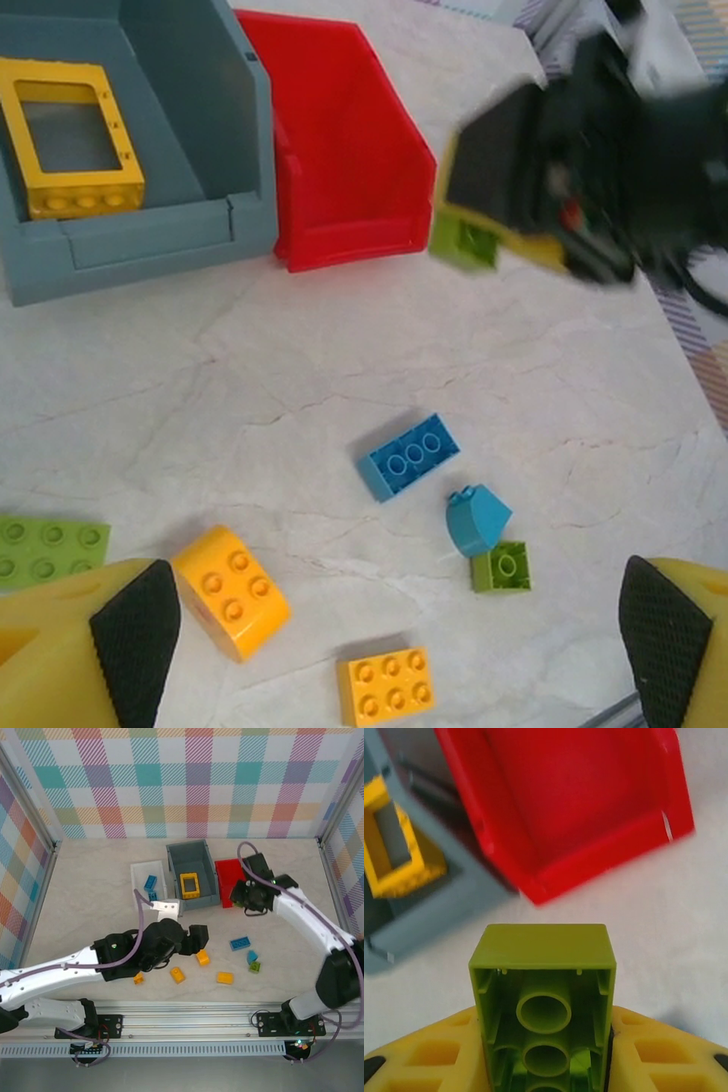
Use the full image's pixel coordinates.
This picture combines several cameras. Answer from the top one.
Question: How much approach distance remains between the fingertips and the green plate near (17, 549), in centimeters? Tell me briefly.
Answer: Roughly 13.8 centimetres.

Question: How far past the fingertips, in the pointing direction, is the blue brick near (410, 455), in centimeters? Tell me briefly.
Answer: Looks like 26.2 centimetres.

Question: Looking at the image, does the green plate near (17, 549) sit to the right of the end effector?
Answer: No.

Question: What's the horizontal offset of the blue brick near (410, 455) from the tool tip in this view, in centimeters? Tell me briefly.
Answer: That's 1.0 centimetres to the right.

